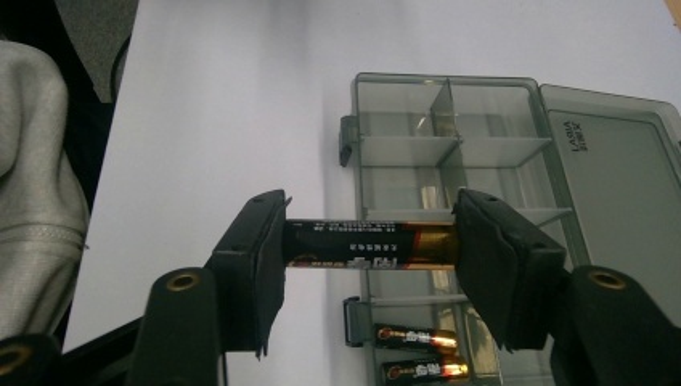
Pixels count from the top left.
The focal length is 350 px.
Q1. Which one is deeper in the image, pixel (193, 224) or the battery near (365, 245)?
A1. Looking at the battery near (365, 245) and pixel (193, 224), the one further back is pixel (193, 224).

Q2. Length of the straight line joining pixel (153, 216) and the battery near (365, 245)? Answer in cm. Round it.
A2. As the crow flies, pixel (153, 216) to the battery near (365, 245) is 19 cm.

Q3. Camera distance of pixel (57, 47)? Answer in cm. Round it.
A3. The range from the camera to pixel (57, 47) is 42 cm.

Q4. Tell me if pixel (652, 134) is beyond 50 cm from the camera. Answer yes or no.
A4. No

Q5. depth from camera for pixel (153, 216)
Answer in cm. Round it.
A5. Pixel (153, 216) has a depth from the camera of 23 cm.

